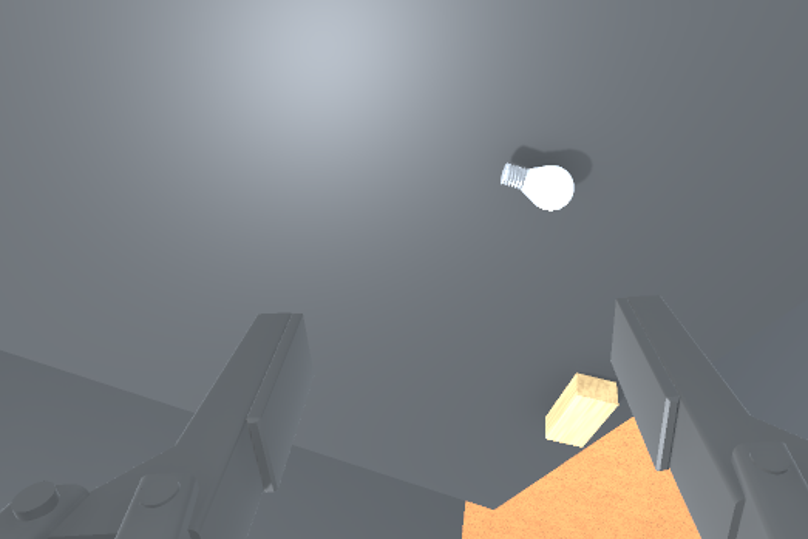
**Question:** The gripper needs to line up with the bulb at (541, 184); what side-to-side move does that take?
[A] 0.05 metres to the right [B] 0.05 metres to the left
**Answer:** [A]

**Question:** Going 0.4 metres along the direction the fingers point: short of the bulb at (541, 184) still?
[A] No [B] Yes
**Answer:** [A]

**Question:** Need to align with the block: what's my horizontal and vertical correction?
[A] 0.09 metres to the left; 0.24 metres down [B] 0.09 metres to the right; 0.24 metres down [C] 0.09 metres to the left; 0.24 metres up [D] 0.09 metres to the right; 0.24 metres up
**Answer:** [B]

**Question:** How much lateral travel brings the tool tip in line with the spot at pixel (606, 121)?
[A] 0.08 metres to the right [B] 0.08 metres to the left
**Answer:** [A]

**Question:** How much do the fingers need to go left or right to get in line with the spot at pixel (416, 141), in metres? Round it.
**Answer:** 0.02 metres to the left.

